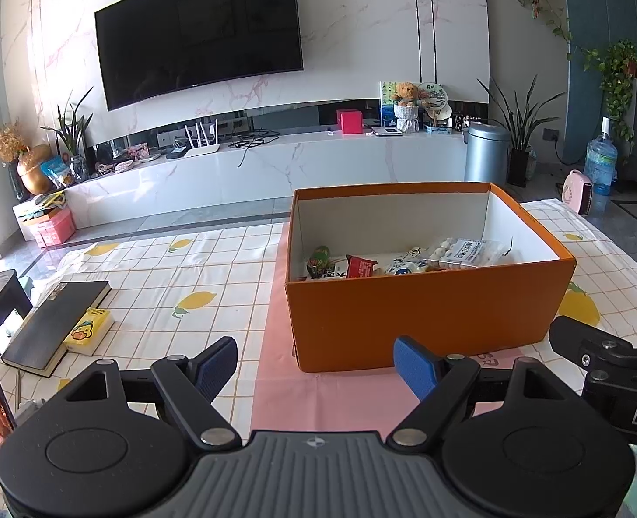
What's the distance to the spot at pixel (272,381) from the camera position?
It's roughly 31.1 centimetres from the lens.
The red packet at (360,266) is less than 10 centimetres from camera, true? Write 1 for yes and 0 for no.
0
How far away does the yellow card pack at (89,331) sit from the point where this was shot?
34.8 centimetres from the camera.
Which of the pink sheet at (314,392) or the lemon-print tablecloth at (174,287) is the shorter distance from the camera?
The pink sheet is closer to the camera.
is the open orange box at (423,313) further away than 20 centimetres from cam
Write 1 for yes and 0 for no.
1
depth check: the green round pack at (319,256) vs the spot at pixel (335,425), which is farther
The green round pack at (319,256) is the farther one.
